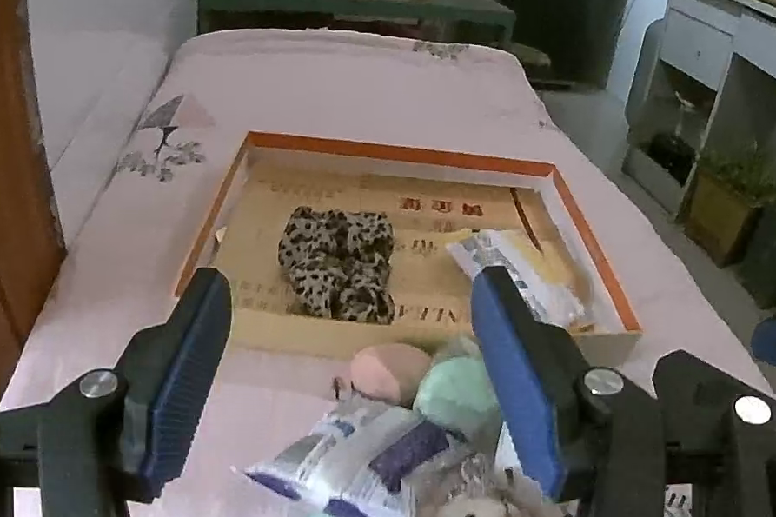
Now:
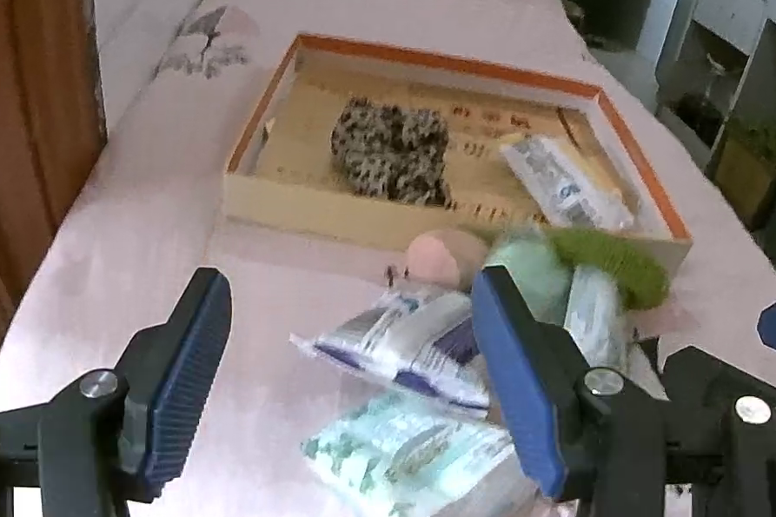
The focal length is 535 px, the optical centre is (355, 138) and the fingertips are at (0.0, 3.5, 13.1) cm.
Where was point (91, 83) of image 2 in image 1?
[46, 199]
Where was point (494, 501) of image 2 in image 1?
out of view
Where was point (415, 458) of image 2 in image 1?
out of view
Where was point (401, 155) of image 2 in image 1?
[344, 267]
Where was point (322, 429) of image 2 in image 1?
out of view
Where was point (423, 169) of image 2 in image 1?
[366, 280]
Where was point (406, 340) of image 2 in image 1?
[339, 468]
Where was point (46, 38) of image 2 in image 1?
out of view
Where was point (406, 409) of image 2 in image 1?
out of view
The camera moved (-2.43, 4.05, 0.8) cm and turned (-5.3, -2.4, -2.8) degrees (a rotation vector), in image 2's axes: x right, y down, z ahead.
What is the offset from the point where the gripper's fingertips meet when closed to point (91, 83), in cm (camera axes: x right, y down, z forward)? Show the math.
In image 1: (46, 199)
Lens distortion: too large to triangulate
Depth ≈ 32.1 cm
Right of the camera ≈ -17.4 cm
Down from the camera ≈ -3.6 cm
From the fingertips = (right, down, depth) - fingertips = (-17.4, -3.6, 32.1) - (0.0, 3.5, 13.1) = (-17.4, -7.1, 19.0) cm
Between the fingers? no
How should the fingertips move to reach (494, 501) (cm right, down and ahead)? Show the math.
In image 1: out of view, so can't triangulate
Depth ≈ 13.6 cm
Right of the camera ≈ 4.4 cm
Down from the camera ≈ 11.4 cm
From the fingertips = (right, down, depth) - fingertips = (4.4, 11.4, 13.6) - (0.0, 3.5, 13.1) = (4.4, 7.9, 0.5) cm
Between the fingers? no
